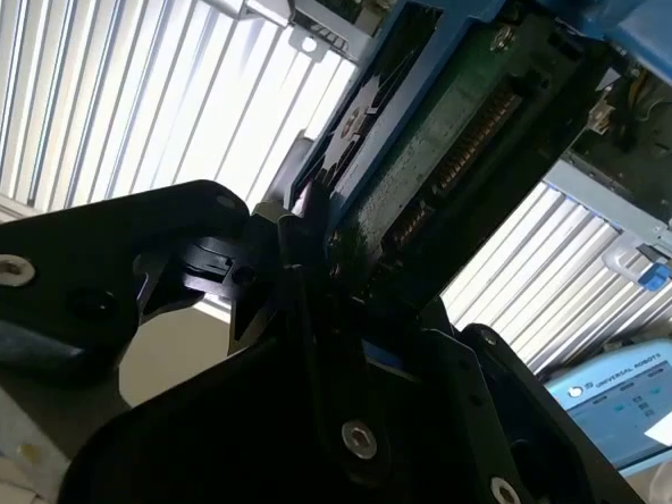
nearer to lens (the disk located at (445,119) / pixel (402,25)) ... The disk located at (445,119).
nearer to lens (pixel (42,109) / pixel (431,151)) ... Pixel (431,151).
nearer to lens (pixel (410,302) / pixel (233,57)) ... Pixel (410,302).
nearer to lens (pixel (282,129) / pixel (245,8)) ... Pixel (245,8).
